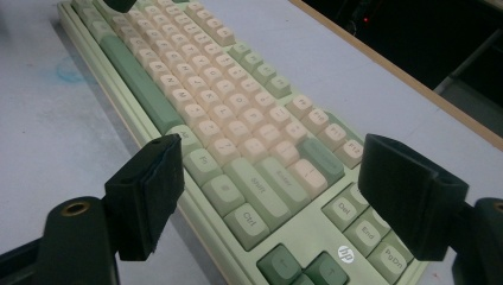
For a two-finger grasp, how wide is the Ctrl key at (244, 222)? 16 mm
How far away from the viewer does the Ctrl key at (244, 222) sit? 144 mm
